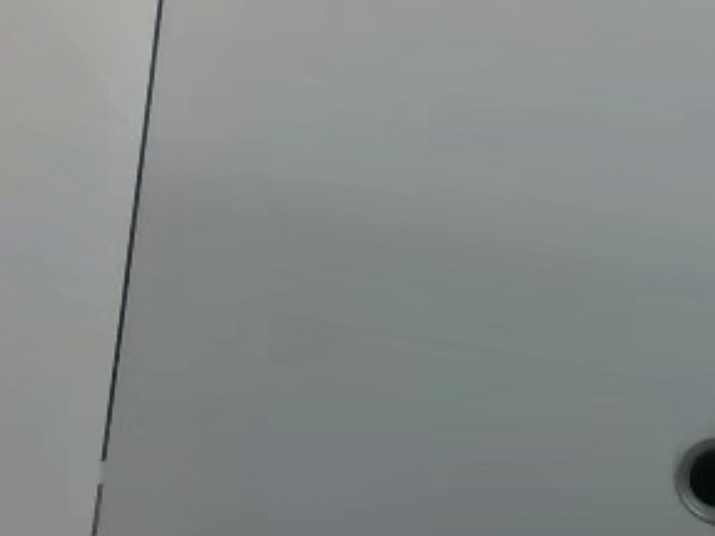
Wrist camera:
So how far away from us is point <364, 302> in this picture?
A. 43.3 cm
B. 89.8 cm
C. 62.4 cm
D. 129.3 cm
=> B.
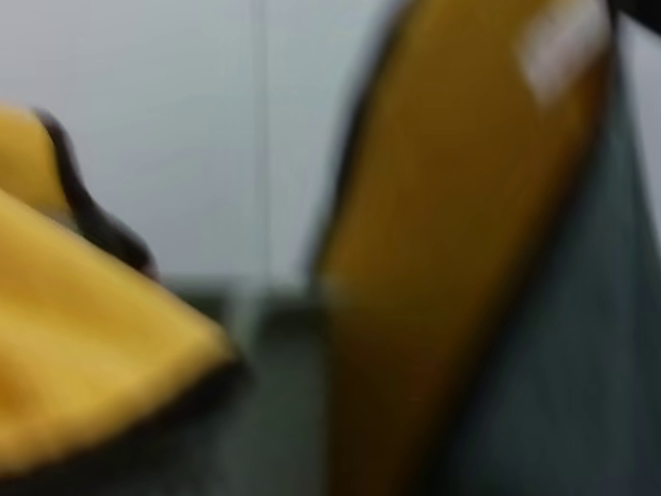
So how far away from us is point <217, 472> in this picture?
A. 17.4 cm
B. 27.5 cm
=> B.
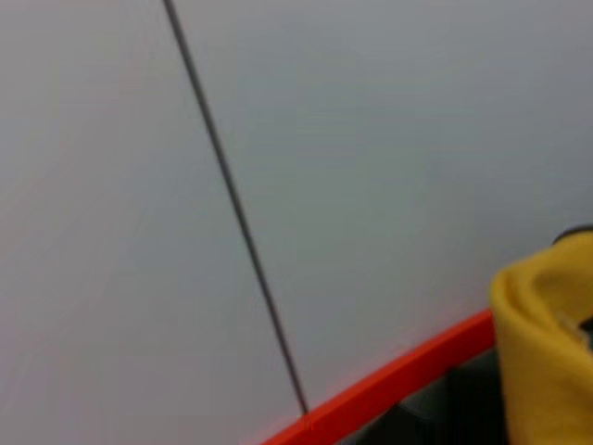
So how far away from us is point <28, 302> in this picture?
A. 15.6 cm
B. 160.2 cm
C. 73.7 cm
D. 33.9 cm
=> D.
